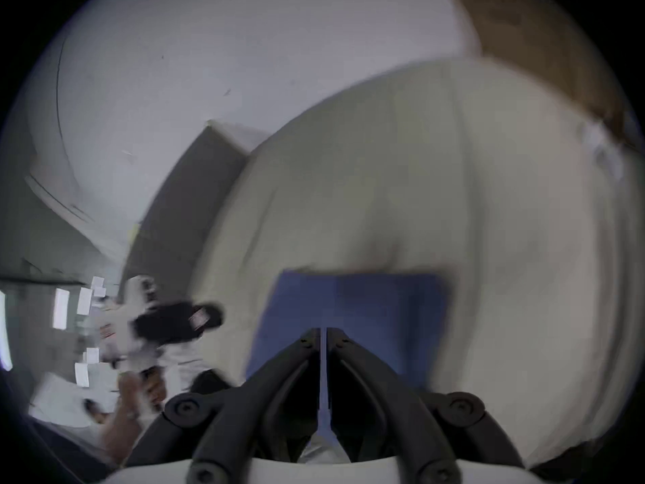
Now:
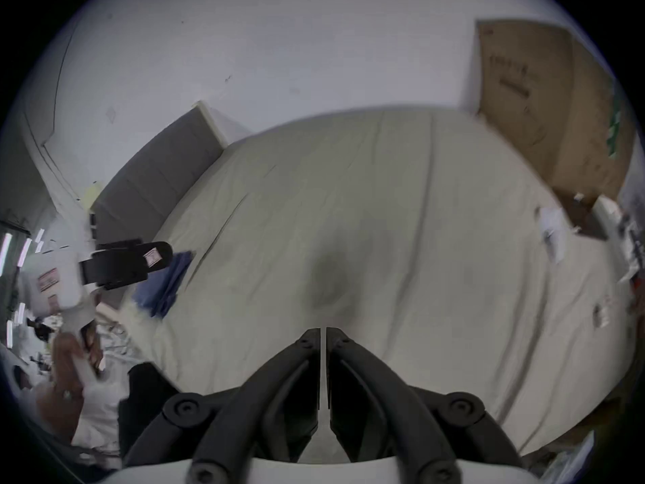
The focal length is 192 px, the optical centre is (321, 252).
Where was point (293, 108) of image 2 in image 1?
[302, 99]
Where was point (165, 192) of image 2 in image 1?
[200, 211]
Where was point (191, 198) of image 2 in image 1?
[226, 210]
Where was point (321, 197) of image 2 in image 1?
[351, 167]
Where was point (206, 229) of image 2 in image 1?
[242, 234]
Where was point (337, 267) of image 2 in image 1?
[384, 234]
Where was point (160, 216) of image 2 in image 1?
[200, 235]
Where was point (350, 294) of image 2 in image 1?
[405, 263]
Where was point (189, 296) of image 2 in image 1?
[234, 301]
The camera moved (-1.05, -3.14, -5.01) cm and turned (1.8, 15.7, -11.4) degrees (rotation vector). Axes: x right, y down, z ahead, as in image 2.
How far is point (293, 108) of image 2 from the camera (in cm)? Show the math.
Match in image 1: (302, 99)
Lens distortion: too large to triangulate
Depth by eye ≈ 83.1 cm
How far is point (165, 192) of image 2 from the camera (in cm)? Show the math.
Match in image 1: (200, 211)
Lens distortion: too large to triangulate
Depth by eye ≈ 71.5 cm
